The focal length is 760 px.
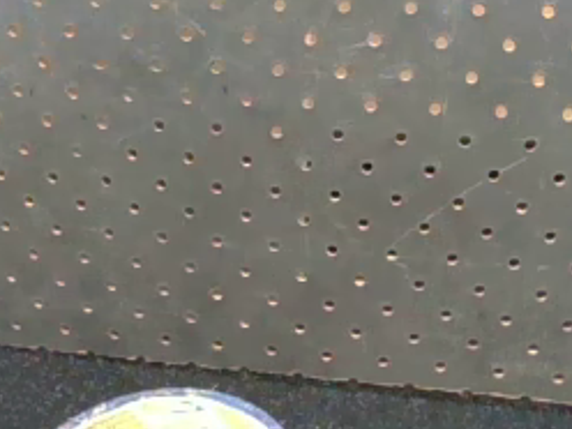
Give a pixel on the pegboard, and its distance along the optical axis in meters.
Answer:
(448,139), 0.308 meters

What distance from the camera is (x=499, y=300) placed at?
325mm

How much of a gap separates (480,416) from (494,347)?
0.102 ft

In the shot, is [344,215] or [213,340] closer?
[344,215]

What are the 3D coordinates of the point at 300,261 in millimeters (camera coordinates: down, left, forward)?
(21, -6, 335)

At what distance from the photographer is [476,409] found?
13.18 inches

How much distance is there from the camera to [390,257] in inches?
12.88

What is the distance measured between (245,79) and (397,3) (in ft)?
0.219

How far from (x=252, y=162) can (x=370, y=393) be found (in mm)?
118

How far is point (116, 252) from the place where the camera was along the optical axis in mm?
348

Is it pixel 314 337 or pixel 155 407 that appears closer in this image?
pixel 155 407

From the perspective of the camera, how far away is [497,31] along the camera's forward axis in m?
0.292

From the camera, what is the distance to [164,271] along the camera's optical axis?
0.347 metres

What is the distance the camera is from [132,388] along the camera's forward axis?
1.142ft

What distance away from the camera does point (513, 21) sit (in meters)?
0.290

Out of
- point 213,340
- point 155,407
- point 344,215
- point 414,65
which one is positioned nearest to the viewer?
point 155,407

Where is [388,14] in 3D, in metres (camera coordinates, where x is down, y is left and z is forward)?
(-0.076, -0.039, 0.297)

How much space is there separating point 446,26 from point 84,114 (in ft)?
0.510
